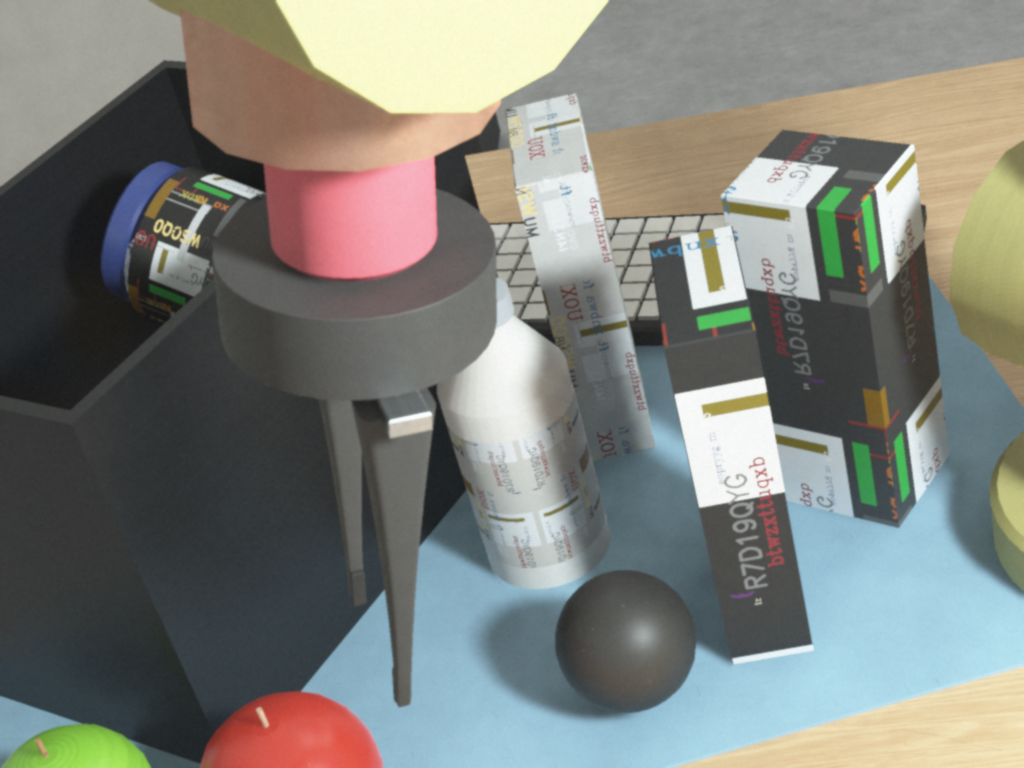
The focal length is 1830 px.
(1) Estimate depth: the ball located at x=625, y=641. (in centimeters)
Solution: 83.0
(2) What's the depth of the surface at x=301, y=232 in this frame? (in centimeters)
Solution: 49.9
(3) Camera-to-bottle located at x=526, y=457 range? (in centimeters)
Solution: 90.7
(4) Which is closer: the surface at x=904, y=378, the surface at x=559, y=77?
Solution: surface at x=904, y=378
